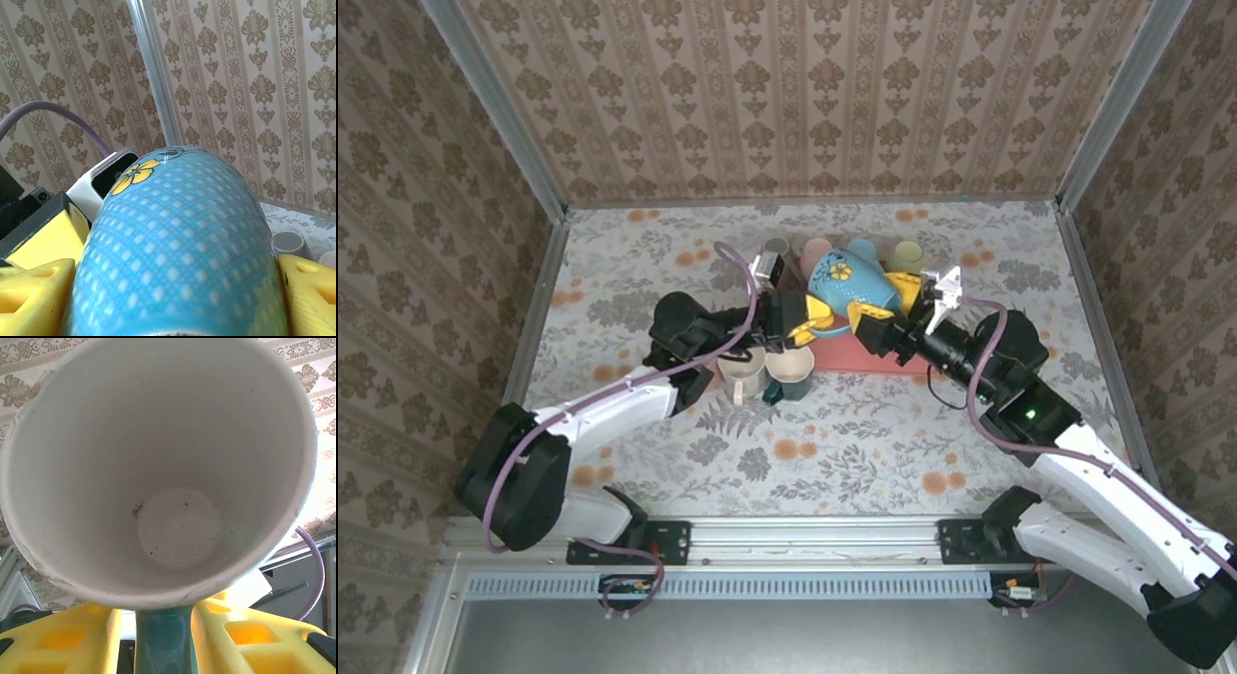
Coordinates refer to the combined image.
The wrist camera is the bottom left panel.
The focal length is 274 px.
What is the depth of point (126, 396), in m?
0.099
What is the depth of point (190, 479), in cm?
12.2
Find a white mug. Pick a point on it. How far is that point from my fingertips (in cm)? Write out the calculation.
Where the fingertips would meet: pixel (160, 606), depth ~ 9.4 cm
White mug: pixel (166, 450), depth ~ 11.6 cm
Forward = object depth - fingertip depth = 11.6 - 9.4 = 2.2 cm
Right of the fingertips ~ 0.3 cm
Down from the fingertips ~ -5.8 cm
Straight-line distance = sqrt(forward**2 + right**2 + down**2) = sqrt(2.2**2 + 0.3**2 + (-5.8)**2) = 6.2 cm
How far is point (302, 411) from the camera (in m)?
0.065
